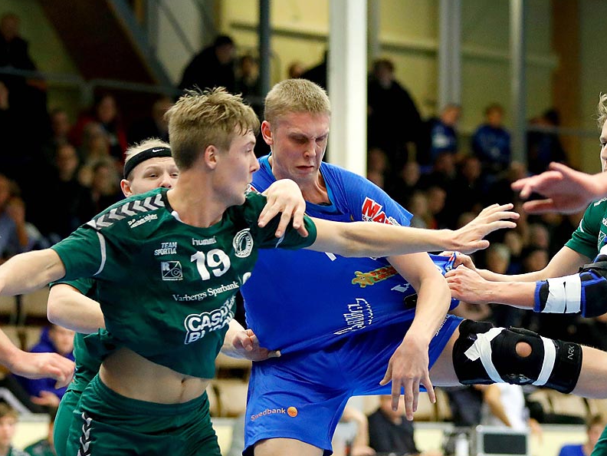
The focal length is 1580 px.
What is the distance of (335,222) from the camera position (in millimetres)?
5545

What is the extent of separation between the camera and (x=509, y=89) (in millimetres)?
26868

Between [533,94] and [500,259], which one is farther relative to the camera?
[533,94]

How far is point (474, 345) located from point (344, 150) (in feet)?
29.1

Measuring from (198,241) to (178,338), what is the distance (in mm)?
327

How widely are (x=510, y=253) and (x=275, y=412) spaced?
1280cm

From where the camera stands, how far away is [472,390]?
15765 millimetres

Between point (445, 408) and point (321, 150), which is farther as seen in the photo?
point (445, 408)

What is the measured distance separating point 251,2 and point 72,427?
18.6 m

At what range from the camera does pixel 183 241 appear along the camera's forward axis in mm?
5085

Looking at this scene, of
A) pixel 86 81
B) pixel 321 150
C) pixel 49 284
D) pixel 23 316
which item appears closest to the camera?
pixel 49 284

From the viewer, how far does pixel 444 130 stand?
21208 millimetres

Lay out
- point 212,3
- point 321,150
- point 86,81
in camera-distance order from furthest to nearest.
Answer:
point 212,3 → point 86,81 → point 321,150

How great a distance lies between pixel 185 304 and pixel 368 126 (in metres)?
14.9

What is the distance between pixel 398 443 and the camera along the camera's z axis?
14478mm

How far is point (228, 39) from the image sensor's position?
19.2 m

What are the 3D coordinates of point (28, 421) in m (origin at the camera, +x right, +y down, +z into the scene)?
(-2.21, 1.57, 12.93)

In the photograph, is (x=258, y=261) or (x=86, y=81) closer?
(x=258, y=261)

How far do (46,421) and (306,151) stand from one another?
25.2 ft

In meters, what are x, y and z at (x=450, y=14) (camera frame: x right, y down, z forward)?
(2.38, -3.45, 25.55)

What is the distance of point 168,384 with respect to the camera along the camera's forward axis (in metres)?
5.25

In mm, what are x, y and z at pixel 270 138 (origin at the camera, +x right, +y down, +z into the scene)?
(-123, -333, 5924)

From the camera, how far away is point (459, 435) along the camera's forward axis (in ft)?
46.8
